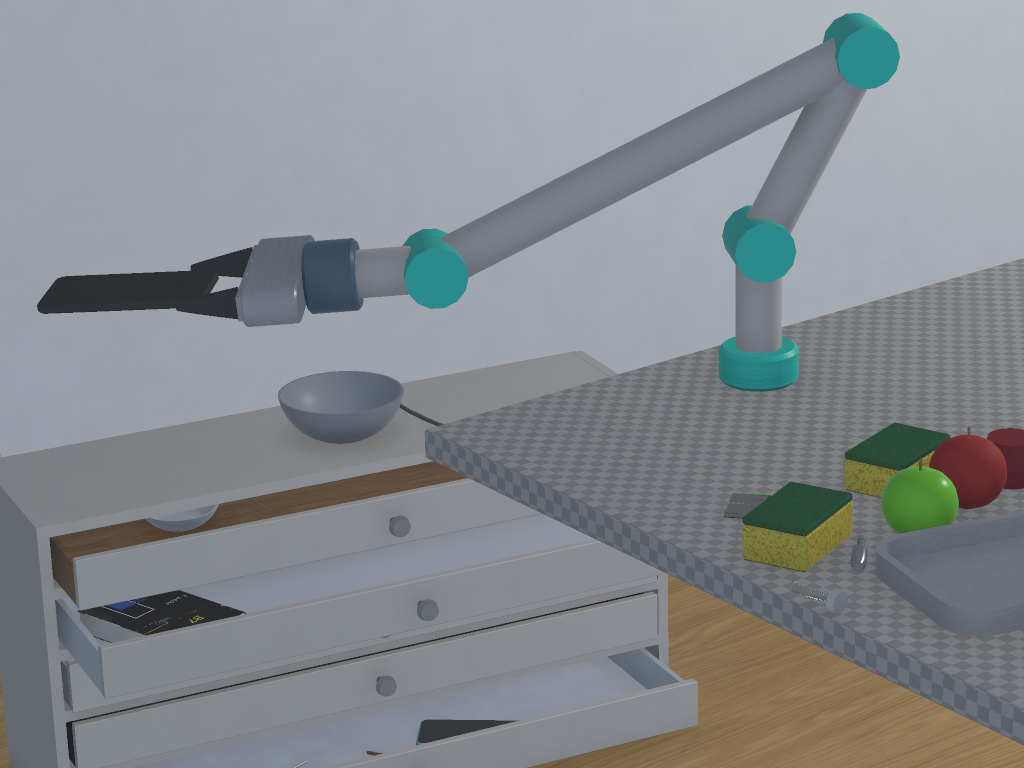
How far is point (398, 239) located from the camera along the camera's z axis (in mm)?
4552

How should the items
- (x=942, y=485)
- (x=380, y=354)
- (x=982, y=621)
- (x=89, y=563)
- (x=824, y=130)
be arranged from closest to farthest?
(x=982, y=621)
(x=942, y=485)
(x=824, y=130)
(x=89, y=563)
(x=380, y=354)

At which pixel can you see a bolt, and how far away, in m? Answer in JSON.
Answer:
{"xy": [831, 598], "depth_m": 2.239}

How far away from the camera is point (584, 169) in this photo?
2633 mm

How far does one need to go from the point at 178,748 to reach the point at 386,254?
1186 mm

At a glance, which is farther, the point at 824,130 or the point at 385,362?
the point at 385,362

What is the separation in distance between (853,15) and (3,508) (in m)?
1.420

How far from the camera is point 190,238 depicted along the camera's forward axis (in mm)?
4394

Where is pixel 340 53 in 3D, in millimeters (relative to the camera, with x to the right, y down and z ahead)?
(-266, -513, 4410)

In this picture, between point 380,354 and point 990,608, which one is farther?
point 380,354

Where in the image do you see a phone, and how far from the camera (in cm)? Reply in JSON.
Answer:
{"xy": [125, 291], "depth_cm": 265.3}

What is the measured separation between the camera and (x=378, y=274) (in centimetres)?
262.2

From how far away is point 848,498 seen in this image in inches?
93.42

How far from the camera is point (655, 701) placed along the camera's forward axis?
12.399 ft

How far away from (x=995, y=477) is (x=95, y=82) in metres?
2.174

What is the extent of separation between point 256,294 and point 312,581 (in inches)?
45.37

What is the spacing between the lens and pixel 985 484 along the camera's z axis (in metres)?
2.409

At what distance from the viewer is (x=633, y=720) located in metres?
3.773

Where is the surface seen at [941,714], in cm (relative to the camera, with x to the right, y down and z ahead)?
(58.5, 45.0, 387.0)
